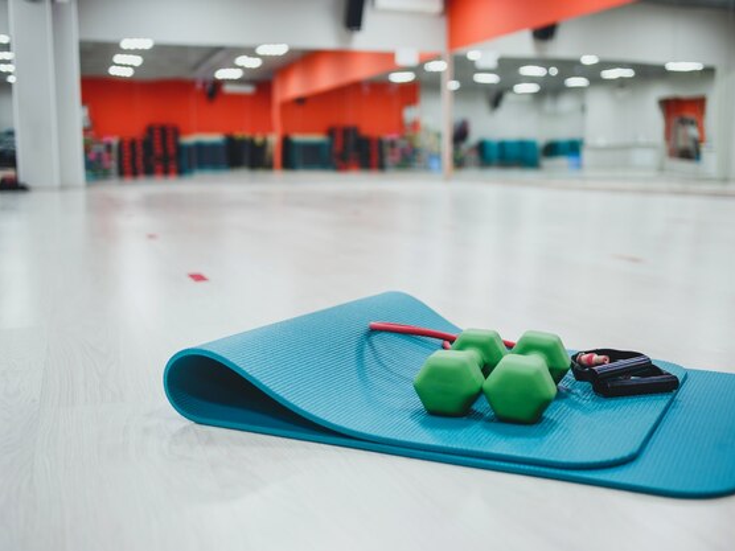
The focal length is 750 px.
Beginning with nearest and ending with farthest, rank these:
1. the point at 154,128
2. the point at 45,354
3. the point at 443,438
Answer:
the point at 443,438
the point at 45,354
the point at 154,128

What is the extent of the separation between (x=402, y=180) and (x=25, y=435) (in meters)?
12.7

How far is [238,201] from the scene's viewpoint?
27.7ft

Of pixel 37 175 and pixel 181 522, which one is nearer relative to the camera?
pixel 181 522

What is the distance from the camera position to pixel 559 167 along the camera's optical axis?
13.7 m

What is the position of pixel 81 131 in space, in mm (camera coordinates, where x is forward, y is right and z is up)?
(11586, -4403, 2217)

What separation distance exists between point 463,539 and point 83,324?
175cm

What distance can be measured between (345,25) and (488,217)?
312 inches

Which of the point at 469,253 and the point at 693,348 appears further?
the point at 469,253

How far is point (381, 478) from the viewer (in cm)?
124

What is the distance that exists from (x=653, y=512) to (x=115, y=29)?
12.2 m

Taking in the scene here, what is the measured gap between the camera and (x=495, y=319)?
2419 mm

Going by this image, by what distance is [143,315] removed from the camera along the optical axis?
2.55 m

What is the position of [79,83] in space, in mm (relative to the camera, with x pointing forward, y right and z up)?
(11563, -4414, 2943)

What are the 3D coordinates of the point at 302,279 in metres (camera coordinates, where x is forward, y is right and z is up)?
(3.20, -0.28, -0.02)

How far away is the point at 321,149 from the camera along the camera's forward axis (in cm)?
1660

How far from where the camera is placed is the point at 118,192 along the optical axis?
10522 mm

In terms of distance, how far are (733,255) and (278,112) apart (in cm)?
1298

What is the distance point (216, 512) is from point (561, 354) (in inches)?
34.2

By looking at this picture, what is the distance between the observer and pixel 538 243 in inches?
175

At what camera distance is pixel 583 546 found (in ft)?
3.30

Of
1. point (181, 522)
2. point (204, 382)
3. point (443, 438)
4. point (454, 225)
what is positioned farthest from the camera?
point (454, 225)

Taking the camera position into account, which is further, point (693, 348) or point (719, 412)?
point (693, 348)
